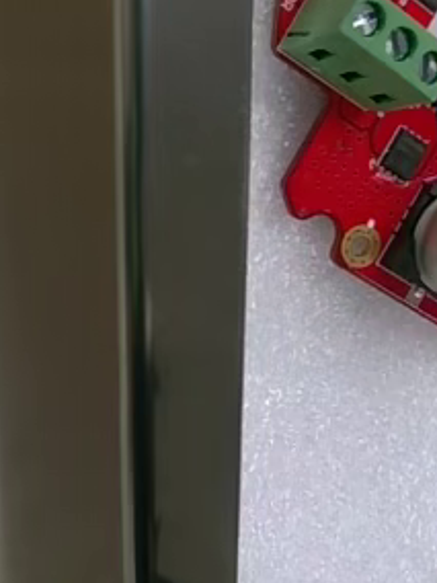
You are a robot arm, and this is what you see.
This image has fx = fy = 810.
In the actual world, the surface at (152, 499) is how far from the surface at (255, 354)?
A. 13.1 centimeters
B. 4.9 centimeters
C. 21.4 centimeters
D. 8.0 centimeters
B. 4.9 centimeters

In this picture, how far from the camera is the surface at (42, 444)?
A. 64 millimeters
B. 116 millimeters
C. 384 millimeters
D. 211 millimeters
B. 116 millimeters

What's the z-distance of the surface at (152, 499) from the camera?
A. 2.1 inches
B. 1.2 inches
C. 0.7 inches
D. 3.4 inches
D. 3.4 inches

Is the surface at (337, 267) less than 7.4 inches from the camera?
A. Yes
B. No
A. Yes

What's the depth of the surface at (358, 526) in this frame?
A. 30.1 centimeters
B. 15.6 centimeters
B. 15.6 centimeters

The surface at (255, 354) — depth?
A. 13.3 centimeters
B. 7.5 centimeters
A. 13.3 centimeters

